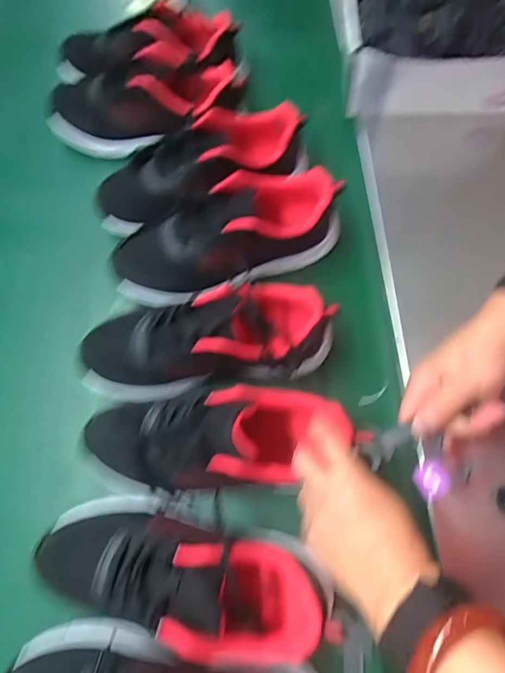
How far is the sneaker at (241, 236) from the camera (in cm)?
47.0
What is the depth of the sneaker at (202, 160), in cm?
50.1
